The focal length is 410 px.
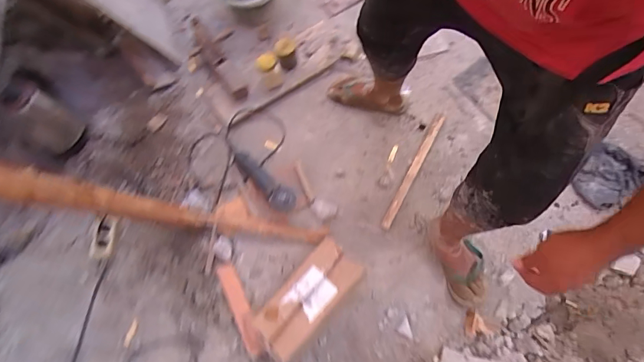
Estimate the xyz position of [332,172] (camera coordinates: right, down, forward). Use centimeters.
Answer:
(3.5, -2.7, 130.9)

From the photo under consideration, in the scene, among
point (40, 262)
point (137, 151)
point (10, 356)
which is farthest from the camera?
point (137, 151)

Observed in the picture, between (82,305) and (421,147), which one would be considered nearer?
(82,305)

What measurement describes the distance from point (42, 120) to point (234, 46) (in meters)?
0.677

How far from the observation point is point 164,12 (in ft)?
5.139

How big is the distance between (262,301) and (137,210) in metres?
0.429

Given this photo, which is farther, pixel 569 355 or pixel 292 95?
pixel 292 95

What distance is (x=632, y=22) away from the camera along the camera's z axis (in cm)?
47.8

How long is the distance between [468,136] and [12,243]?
1.391 metres

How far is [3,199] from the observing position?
720 millimetres

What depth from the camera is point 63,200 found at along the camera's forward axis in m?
0.831

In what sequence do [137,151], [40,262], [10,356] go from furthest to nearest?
[137,151] → [40,262] → [10,356]

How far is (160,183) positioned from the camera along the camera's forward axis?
1.294 meters

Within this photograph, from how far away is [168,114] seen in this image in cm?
141.5

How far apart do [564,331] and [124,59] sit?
5.419ft

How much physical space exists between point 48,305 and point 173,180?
0.477 metres

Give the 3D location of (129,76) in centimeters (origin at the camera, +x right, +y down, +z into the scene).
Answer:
(-67.3, -36.4, 143.0)

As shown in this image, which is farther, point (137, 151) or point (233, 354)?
point (137, 151)

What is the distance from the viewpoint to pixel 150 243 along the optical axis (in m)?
1.166

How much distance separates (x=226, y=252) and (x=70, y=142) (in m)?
0.566

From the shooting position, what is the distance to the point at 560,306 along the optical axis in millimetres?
1146

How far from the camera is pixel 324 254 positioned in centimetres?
110.7

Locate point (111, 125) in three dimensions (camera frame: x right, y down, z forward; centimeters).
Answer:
(-67.4, -17.7, 131.0)
